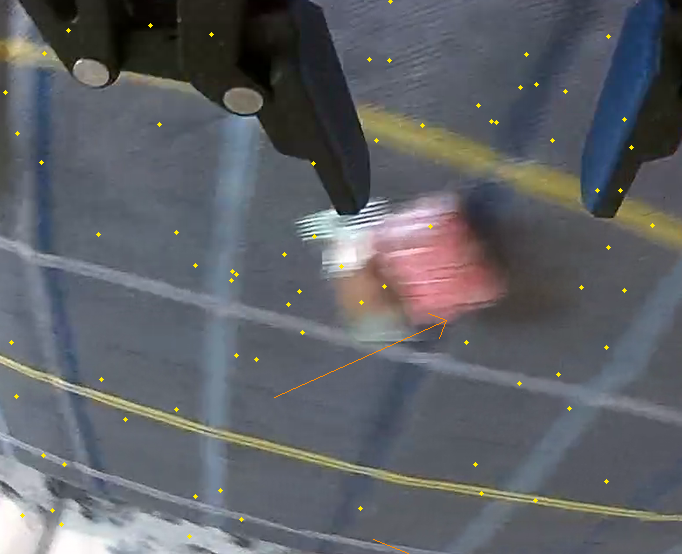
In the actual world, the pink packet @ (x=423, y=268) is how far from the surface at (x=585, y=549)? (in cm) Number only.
32.9
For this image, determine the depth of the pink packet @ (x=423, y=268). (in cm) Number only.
20.8
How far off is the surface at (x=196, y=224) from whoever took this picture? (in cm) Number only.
24.0
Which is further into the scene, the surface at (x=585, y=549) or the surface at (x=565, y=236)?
surface at (x=585, y=549)
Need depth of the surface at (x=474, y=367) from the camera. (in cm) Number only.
26.5
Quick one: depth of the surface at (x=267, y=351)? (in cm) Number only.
28.1
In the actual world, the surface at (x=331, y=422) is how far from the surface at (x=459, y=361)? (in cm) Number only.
9.0
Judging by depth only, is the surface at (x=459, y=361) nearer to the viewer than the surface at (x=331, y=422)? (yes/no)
Yes.
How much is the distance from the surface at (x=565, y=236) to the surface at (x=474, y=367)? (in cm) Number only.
8.7
